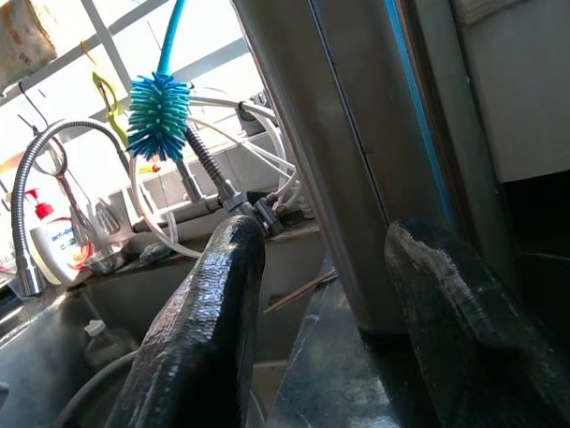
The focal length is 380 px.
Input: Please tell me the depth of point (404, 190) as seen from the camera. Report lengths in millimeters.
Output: That's 191 mm.
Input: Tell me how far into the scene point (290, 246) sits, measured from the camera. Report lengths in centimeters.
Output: 51.3 cm from the camera.
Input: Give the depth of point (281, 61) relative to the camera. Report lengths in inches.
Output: Looks like 7.5 in.
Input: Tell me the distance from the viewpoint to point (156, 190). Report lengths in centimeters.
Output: Maybe 59.6 cm.
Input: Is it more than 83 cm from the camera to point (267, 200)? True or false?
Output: False
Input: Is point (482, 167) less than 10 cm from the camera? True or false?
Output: False
